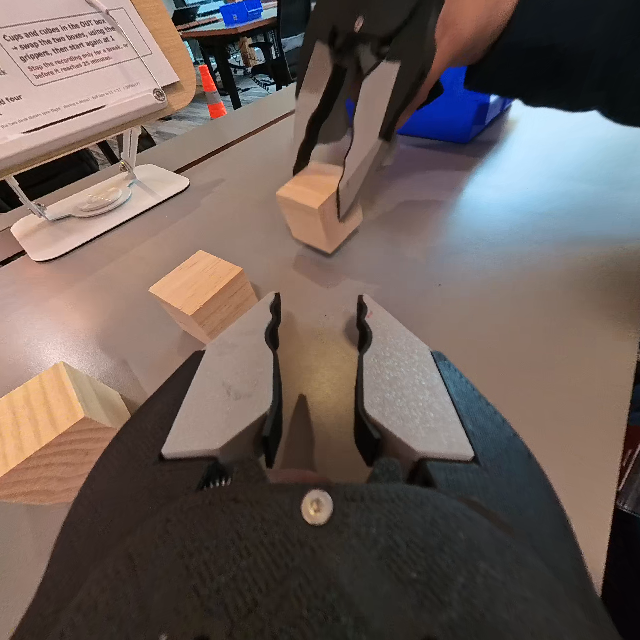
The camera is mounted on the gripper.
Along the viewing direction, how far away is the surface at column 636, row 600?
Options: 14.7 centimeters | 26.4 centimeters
14.7 centimeters
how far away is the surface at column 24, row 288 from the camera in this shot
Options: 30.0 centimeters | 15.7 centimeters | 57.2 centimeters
30.0 centimeters
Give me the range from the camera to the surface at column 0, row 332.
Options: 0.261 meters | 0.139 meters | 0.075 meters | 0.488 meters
0.261 meters
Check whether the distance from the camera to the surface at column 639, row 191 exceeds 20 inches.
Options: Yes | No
No
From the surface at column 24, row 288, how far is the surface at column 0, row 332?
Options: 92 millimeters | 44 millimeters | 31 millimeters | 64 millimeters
64 millimeters
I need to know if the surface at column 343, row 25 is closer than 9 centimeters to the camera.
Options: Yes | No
No
